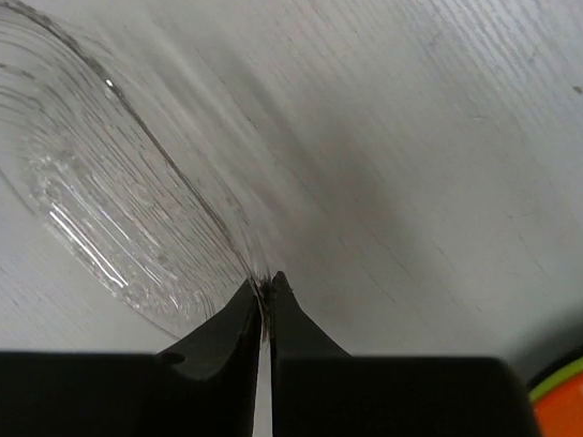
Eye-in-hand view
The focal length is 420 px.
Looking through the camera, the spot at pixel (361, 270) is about 19.0 centimeters away.
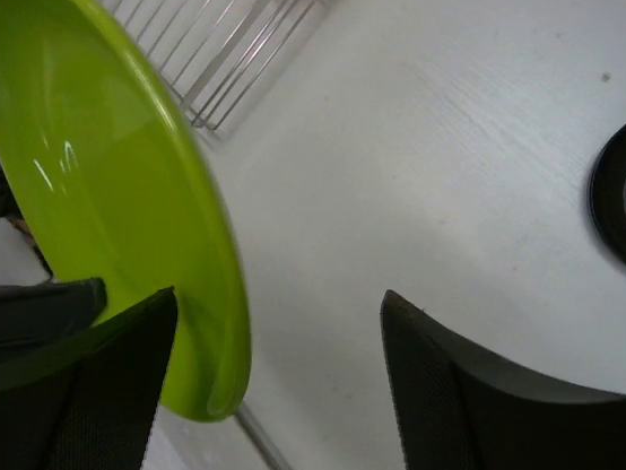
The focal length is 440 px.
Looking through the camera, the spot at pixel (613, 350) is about 37.5 centimeters away.
